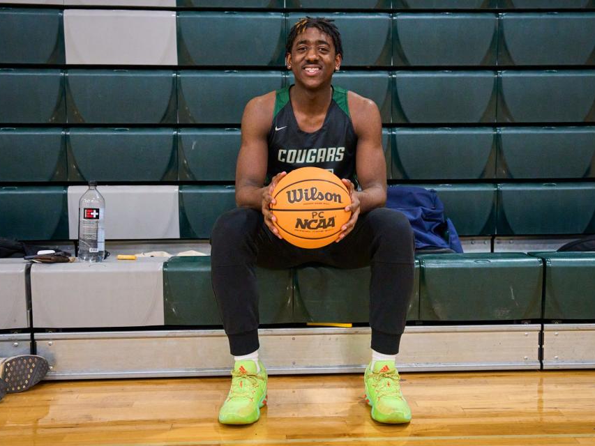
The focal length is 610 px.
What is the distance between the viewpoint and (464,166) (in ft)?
9.00

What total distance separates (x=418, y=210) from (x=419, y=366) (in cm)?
67

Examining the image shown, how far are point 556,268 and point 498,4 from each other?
4.27ft

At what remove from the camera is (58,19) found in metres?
2.61

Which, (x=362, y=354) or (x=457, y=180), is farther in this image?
(x=457, y=180)

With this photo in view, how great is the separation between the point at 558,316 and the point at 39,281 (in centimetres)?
178

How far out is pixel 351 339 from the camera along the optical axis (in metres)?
2.10

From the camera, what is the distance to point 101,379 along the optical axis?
2079mm

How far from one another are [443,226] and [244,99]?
1.02 meters

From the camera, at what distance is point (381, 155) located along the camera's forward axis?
2035 millimetres

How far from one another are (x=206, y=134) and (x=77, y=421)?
1358 mm

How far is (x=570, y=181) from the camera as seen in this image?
9.22ft

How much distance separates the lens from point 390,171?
8.98 ft

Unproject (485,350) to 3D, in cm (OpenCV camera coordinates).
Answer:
(66, 45, 213)

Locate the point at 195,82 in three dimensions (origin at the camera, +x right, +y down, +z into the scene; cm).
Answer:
(-44, -61, 267)

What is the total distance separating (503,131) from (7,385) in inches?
87.0

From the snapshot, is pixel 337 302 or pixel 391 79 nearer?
pixel 337 302

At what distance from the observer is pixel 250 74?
2683mm

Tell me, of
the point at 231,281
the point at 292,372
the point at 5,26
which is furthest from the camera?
the point at 5,26

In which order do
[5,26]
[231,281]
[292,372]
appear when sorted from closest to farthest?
[231,281] → [292,372] → [5,26]

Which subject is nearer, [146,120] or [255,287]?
[255,287]

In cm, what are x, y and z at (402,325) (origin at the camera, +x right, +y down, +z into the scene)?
(31, 30, 179)

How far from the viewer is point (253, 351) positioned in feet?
5.93
